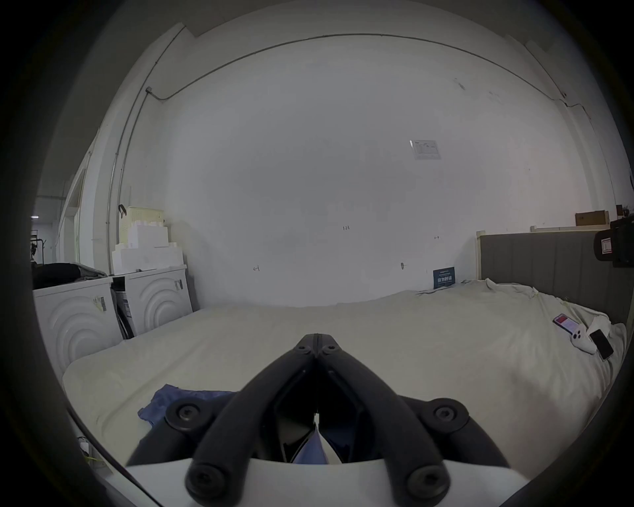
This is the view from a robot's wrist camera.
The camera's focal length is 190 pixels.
(1) Tell me how far into the scene the spot at pixel [395, 208] sits, measured from the camera.
Solution: 111.7 centimetres.
(2) Tell me how far into the scene the spot at pixel [289, 383] sits, measured from the camera.
Solution: 6.5 centimetres.
(3) Tell me how far into the scene the spot at pixel [190, 231] sits, measured from the camera.
Solution: 134.0 centimetres.
(4) Tell me how far into the scene the spot at pixel [216, 271] sits, measured from the camera.
Solution: 131.3 centimetres.
